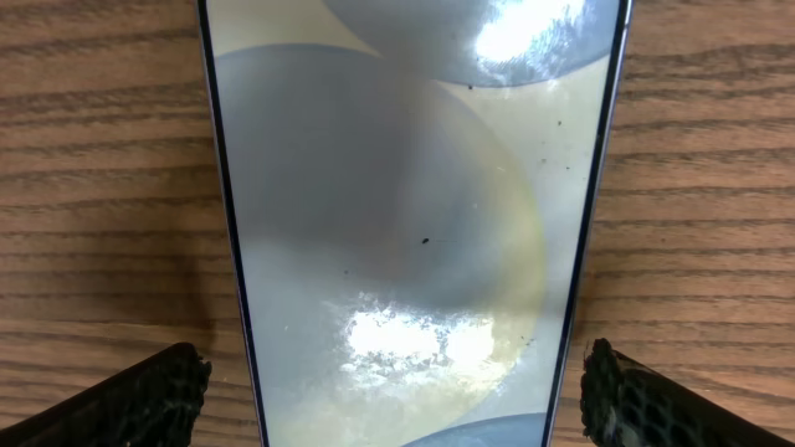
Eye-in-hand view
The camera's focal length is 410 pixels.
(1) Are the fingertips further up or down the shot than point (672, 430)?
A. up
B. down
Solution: A
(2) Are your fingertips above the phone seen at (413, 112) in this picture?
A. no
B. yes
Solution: A
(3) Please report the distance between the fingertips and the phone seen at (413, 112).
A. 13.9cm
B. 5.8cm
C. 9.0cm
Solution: B
